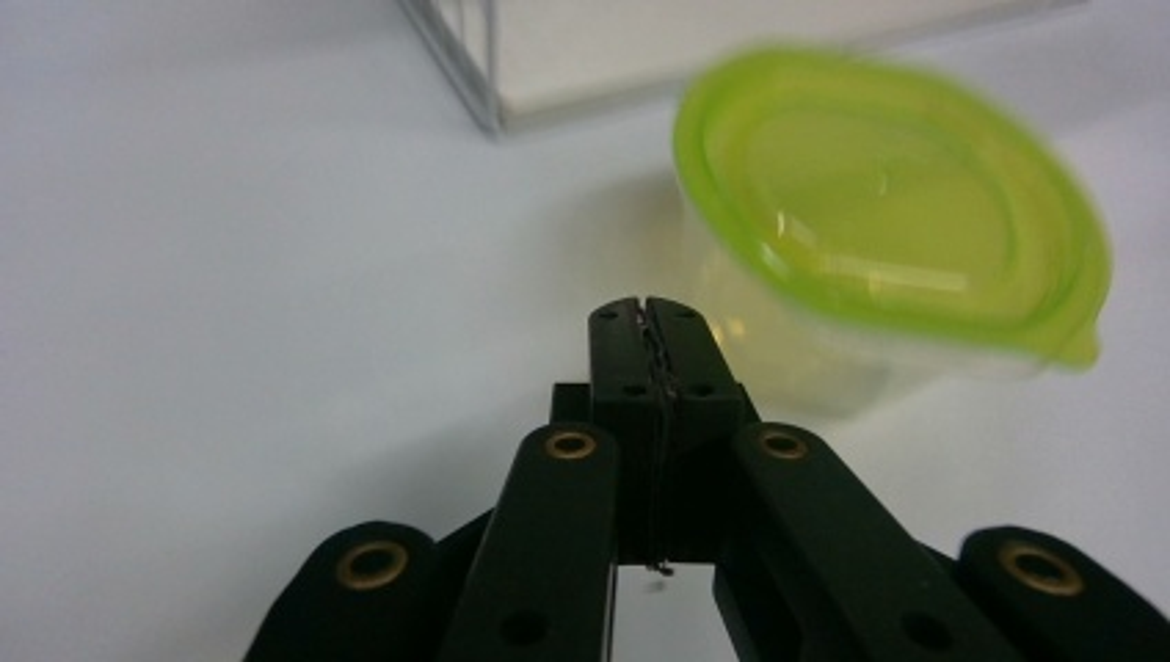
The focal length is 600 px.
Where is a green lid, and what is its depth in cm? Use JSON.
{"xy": [876, 188], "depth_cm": 14.7}
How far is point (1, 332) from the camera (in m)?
0.160
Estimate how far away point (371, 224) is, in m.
0.196
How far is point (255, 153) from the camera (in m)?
0.208
